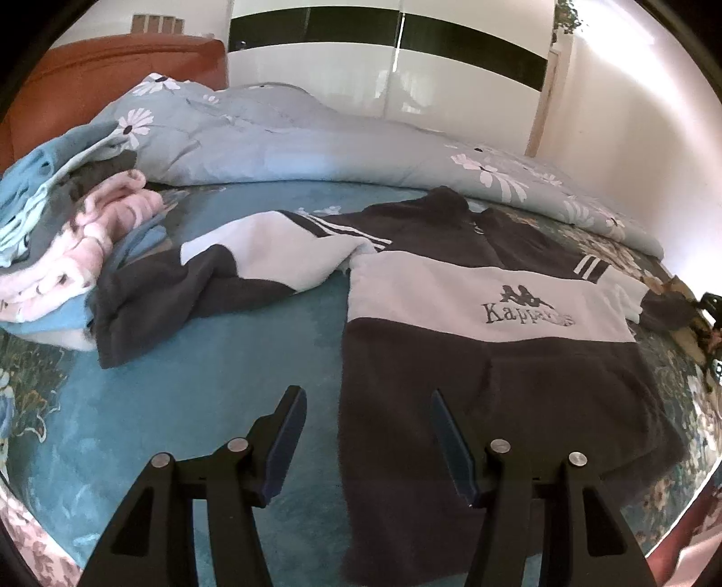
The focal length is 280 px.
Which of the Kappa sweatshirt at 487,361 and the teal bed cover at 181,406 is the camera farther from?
The Kappa sweatshirt
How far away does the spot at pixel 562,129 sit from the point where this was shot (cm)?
205.1 centimetres
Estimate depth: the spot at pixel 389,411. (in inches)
7.1 inches
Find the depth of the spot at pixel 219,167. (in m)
0.491 metres
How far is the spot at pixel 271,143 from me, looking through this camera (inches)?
21.7 inches
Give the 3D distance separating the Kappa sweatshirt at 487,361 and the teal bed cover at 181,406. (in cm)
25.7 centimetres
